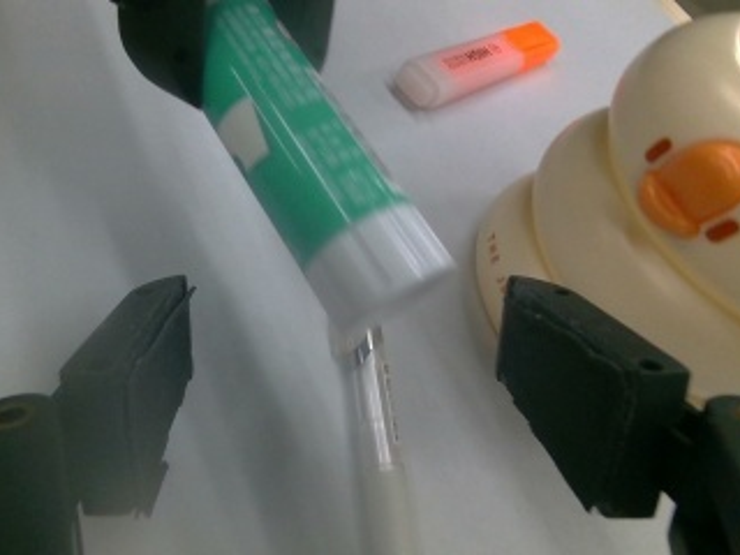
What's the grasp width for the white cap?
roughly 0.016 meters
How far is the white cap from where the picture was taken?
roughly 0.084 meters
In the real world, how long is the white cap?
roughly 0.023 meters
